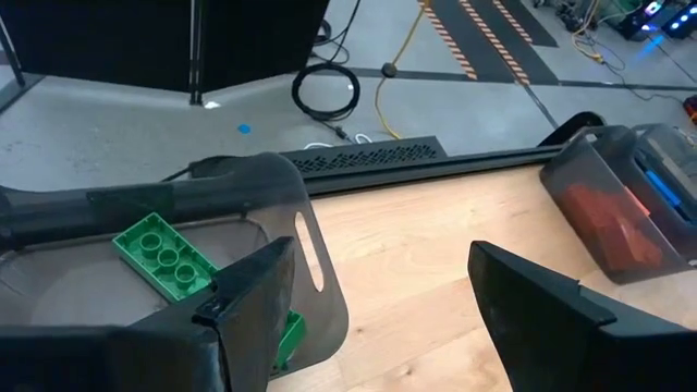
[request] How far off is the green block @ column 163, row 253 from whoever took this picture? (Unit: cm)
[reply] Approximately 24.1 cm.
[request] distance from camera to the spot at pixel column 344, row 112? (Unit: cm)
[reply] The spot at pixel column 344, row 112 sits about 152.8 cm away.
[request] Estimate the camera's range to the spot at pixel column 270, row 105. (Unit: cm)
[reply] It's about 149.2 cm away.
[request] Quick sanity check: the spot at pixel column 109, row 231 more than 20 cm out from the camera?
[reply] yes
